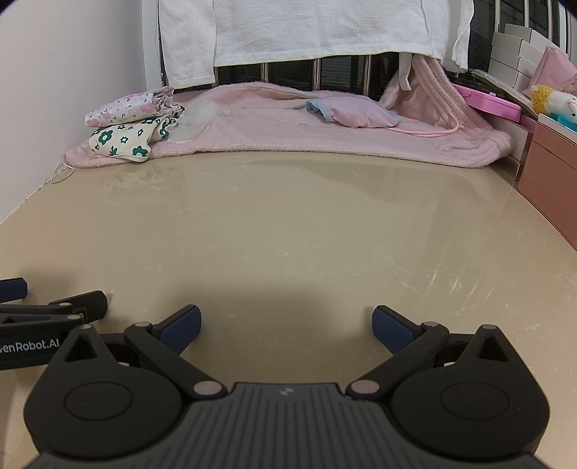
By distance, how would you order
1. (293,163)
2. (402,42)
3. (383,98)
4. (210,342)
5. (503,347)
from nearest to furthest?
(503,347) → (210,342) → (293,163) → (402,42) → (383,98)

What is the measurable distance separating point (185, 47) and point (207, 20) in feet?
0.28

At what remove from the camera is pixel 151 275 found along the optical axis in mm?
185

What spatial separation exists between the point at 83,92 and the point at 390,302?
2.321 feet

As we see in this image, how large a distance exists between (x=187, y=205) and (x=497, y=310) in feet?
0.98

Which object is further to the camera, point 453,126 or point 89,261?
point 453,126

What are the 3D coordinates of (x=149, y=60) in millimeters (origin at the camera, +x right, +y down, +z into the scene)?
(-440, -578, 611)

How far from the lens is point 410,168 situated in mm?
348

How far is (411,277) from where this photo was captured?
0.19m

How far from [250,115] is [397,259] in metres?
0.39

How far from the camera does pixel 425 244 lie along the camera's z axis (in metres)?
0.22

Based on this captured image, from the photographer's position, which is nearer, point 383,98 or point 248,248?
point 248,248

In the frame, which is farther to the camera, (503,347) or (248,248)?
(248,248)

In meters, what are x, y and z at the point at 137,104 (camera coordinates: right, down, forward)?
(-0.250, -0.231, 0.346)

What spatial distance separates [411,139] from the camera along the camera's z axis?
17.01 inches

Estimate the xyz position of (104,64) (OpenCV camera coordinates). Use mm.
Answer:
(-469, -459, 443)

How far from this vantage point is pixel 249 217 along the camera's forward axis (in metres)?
0.24

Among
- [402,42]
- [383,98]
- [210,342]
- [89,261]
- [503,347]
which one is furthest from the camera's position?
[383,98]

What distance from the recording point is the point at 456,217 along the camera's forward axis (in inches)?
10.00

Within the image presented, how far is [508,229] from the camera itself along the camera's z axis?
239 mm

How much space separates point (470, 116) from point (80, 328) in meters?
0.65

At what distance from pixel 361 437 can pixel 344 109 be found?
52.7 centimetres

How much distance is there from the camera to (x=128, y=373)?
53 mm
